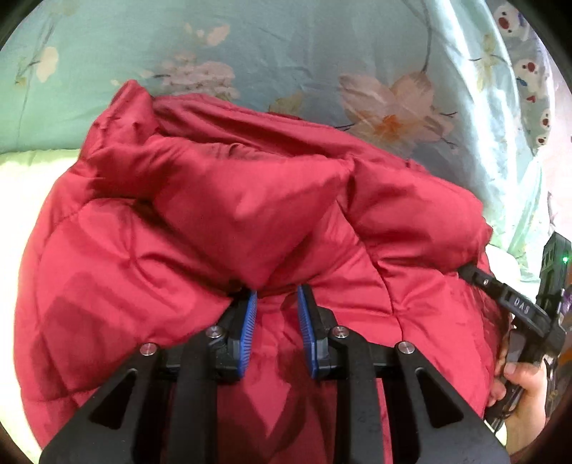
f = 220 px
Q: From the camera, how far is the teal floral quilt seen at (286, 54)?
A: approx. 10.3 cm
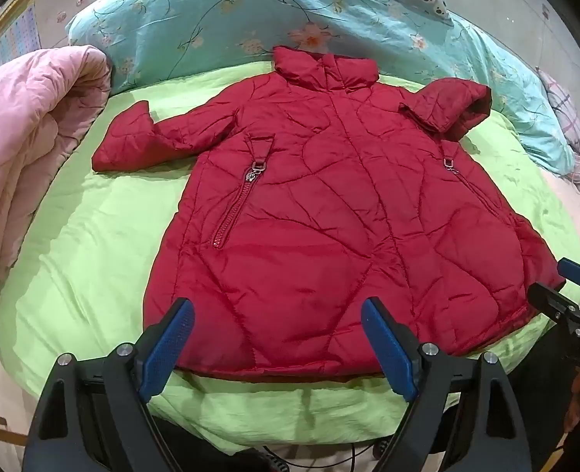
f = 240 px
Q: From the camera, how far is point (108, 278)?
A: approx. 23.3 cm
